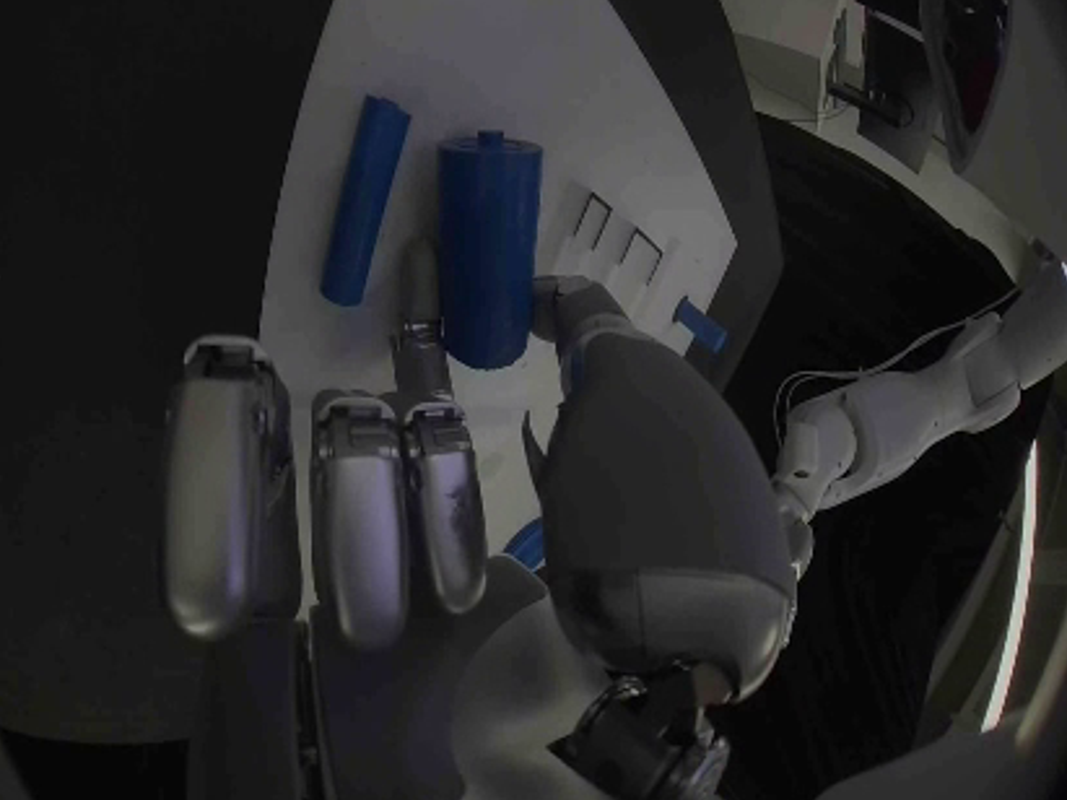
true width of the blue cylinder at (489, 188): 3.1 centimeters
